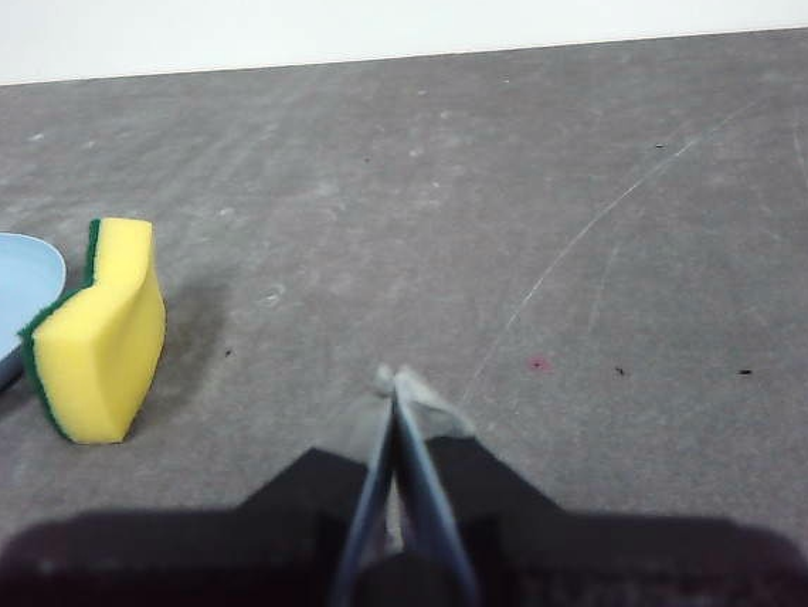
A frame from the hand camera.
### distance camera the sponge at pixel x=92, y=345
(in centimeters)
26.0 cm, roughly.

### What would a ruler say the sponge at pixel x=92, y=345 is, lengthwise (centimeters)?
around 10.8 cm

